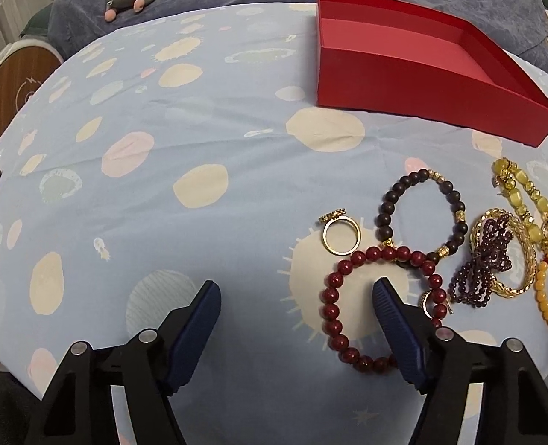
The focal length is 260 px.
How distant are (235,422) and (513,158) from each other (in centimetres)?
27.2

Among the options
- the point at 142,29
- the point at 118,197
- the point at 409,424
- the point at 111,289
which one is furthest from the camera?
the point at 142,29

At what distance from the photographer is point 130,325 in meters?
0.12

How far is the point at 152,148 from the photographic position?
174mm

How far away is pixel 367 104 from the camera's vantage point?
17.2 centimetres

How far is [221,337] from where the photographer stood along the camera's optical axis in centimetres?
11.2

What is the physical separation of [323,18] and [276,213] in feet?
1.07

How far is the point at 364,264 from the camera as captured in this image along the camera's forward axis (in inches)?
4.89

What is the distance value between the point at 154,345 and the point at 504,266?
0.18 meters

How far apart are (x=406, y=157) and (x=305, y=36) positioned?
0.21 meters

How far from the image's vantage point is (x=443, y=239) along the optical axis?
0.13 m

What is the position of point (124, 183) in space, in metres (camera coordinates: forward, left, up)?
(0.160, 0.104, 0.026)

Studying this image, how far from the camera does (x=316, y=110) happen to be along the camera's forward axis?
181 millimetres

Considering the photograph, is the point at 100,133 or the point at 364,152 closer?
the point at 364,152

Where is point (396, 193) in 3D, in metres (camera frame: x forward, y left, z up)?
(0.137, -0.069, 0.017)

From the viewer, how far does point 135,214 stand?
14.7cm

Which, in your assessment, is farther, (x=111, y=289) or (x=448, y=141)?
(x=448, y=141)
